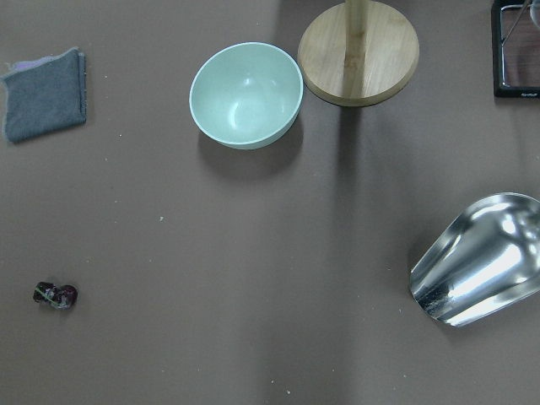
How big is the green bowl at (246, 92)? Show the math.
Real size ≈ 13.2 cm
Opposite edges: (190, 95), (301, 95)
Size in pixels = 301 - 190 = 111 px
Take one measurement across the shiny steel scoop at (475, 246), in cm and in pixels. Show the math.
Real size ≈ 9.6 cm
Opposite edges: (460, 214), (503, 307)
Size in pixels = √((503 - 460)² + (307 - 214)²) = 102 px
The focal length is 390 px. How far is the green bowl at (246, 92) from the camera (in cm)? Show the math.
Depth = focal length · real size / size in pixels = 390 · 13.2 / 111 = 46.4 cm
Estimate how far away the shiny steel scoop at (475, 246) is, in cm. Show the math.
Depth = focal length · real size / size in pixels = 390 · 9.6 / 102 = 36.7 cm
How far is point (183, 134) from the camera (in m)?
0.515
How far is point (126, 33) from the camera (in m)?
0.581
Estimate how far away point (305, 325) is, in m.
0.421
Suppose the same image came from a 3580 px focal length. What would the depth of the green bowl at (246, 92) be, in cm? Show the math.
Depth = focal length · real size / size in pixels = 3580 · 13.2 / 111 = 425.7 cm
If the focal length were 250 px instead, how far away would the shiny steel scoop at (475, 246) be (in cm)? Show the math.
Depth = focal length · real size / size in pixels = 250 · 9.6 / 102 = 23.5 cm
